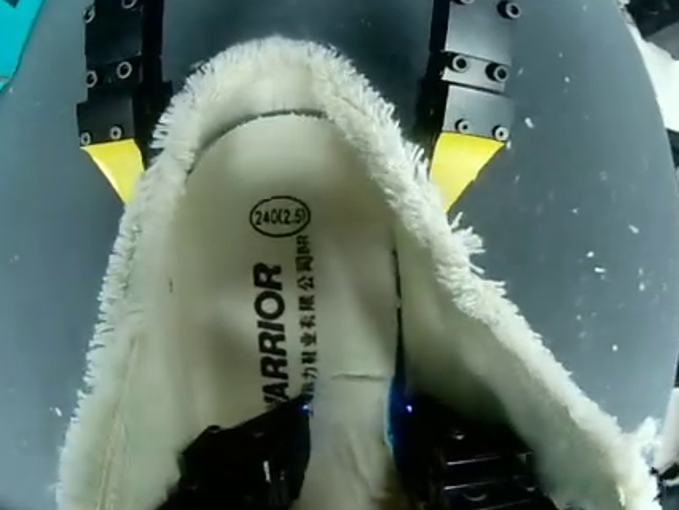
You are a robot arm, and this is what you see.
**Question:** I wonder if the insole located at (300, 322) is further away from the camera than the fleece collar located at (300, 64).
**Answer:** yes

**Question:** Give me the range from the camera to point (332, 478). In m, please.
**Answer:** 0.089m

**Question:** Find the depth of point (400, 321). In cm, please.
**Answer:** 10.3cm

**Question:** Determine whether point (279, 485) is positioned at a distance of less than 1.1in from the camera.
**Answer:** no

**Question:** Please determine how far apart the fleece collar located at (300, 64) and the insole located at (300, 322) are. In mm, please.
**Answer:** 75mm

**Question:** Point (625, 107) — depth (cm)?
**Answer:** 12.7cm

